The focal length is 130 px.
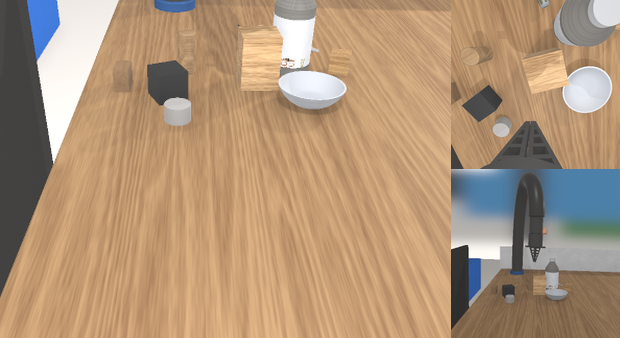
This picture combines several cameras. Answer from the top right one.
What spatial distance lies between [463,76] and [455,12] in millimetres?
124

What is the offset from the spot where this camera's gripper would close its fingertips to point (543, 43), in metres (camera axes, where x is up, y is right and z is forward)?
(0.124, 0.022, 0.123)

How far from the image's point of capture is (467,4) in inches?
9.81

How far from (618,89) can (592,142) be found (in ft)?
0.503

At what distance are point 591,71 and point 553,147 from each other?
0.220m

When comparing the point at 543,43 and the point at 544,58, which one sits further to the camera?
the point at 543,43

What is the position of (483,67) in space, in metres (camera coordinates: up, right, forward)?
(0.035, -0.109, 0.285)

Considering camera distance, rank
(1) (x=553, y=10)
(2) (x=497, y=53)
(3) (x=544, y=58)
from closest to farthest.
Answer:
(3) (x=544, y=58), (1) (x=553, y=10), (2) (x=497, y=53)

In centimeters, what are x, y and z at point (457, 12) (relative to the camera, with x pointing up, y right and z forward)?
(13.3, -14.4, 25.5)

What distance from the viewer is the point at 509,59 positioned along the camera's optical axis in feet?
0.909

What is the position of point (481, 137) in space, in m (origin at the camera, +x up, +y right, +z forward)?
(-0.131, -0.134, 0.340)

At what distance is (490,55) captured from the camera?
0.257 meters

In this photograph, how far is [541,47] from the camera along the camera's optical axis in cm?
26.7

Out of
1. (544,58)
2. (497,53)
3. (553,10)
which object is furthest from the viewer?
(497,53)

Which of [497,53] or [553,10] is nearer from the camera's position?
[553,10]

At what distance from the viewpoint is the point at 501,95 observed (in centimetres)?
30.3

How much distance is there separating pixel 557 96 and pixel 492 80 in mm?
148

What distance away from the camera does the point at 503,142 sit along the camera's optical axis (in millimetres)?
342

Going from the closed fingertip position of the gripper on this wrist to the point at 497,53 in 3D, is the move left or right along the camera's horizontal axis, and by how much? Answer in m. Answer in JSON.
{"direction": "left", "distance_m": 0.072}

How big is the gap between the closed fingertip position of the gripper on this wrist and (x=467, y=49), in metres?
0.151

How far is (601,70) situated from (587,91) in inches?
2.37

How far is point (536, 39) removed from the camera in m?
0.262

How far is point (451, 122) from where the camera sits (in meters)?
0.329

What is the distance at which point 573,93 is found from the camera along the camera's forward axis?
28.9 centimetres

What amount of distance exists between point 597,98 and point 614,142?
149 millimetres
